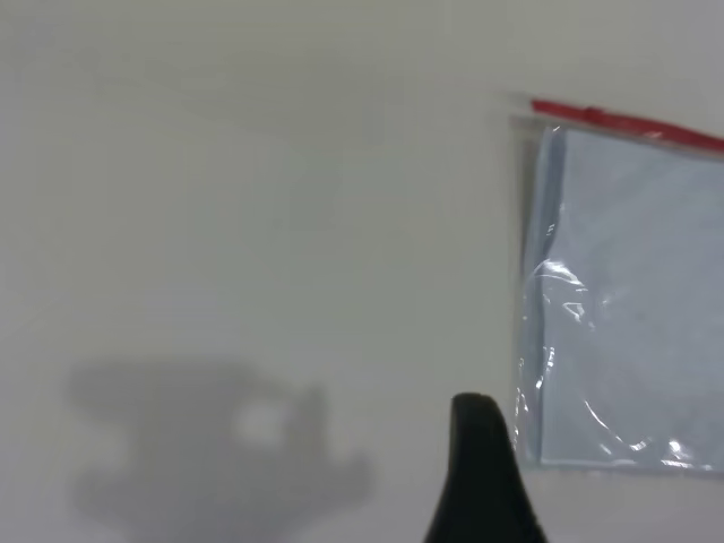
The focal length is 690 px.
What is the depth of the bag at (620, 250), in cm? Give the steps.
Actual size ~ 24.4 cm
Opposite edges: (617, 471), (623, 114)
Apparent size = sqrt((623 - 617)**2 + (471 - 114)**2) = 357 px
Depth = focal length * actual size / apparent size = 690 * 24.4 / 357 = 47.2 cm
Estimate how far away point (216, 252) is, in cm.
42.0
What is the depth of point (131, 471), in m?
0.386
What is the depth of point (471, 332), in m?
0.445
